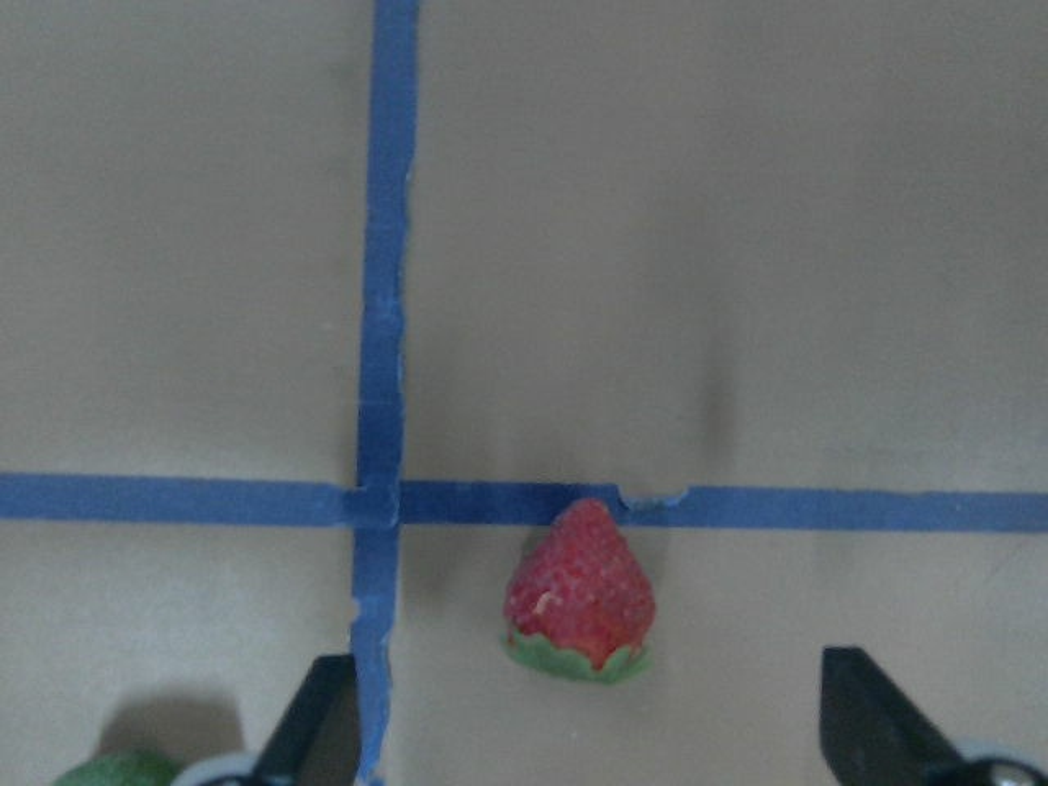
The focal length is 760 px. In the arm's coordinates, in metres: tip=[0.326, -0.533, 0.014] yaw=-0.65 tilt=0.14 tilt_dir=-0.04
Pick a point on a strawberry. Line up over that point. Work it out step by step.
Strawberry: pixel (580, 601)
Going straight down, the gripper lands at: (584, 669)
Gap right in the picture ~ -0.003 m
Gap up in the picture ~ 0.019 m
Picture right, in the arm's axes = (cos(yaw), sin(yaw)) = (cos(-0.65), sin(-0.65)) = (0.796, -0.605)
Picture up, in the arm's axes = (-sin(yaw), cos(yaw)) = (0.605, 0.796)
Move = gap right * picture right + gap up * picture up = -0.003 * (0.796, -0.605) + 0.019 * (0.605, 0.796) = (0.009, 0.017) m
Goal = tip + move = (0.326, -0.533) + (0.009, 0.017) = (0.335, -0.516) m
Length of the move = sqrt(0.009**2 + 0.017**2) = 0.019 m
Lined up to begin with (within 0.02 m)? 0.019 < 0.02, so yes
